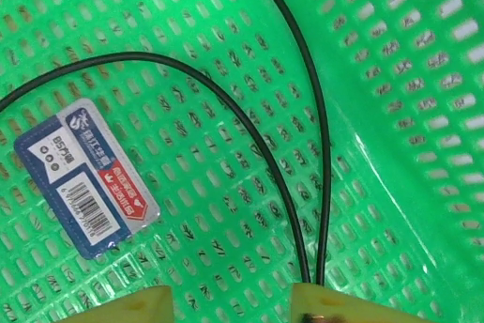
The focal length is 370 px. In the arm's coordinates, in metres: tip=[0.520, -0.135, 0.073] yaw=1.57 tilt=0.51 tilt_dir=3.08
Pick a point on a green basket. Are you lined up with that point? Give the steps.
Green basket: at (411, 22)
Where the gripper would land: (226, 263)
Gap right in the image ≈ 0.055 m
Gap up in the image ≈ 0.076 m
Image right, in the arm's axes = (cos(yaw), sin(yaw)) = (cos(1.57), sin(1.57)) = (0.001, 1.000)
Image up, in the arm's axes = (-sin(yaw), cos(yaw)) = (-1.000, 0.001)
Move = gap right * image right + gap up * image up = 0.055 * (0.001, 1.000) + 0.076 * (-1.000, 0.001) = (-0.076, 0.055) m
Goal = tip + move = (0.520, -0.135) + (-0.076, 0.055) = (0.444, -0.080) m
Distance to move = sqrt((-0.076)^2 + 0.055^2) = 0.094 m
Lined up (within 0.02 m)? 0.094 >= 0.02, so no
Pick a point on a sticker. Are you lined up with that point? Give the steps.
Sticker: at (71, 155)
Where the gripper would land: (226, 263)
Gap right in the image ≈ -0.058 m
Gap up in the image ≈ 0.042 m
Image right, in the arm's axes = (cos(yaw), sin(yaw)) = (cos(1.57), sin(1.57)) = (0.001, 1.000)
Image up, in the arm's axes = (-sin(yaw), cos(yaw)) = (-1.000, 0.001)
Move = gap right * image right + gap up * image up = -0.058 * (0.001, 1.000) + 0.042 * (-1.000, 0.001) = (-0.042, -0.058) m
Goal = tip + move = (0.520, -0.135) + (-0.042, -0.058) = (0.478, -0.193) m
Distance to move = sqrt((-0.042)^2 + (-0.058)^2) = 0.072 m
Lined up (within 0.02 m)? 0.072 >= 0.02, so no
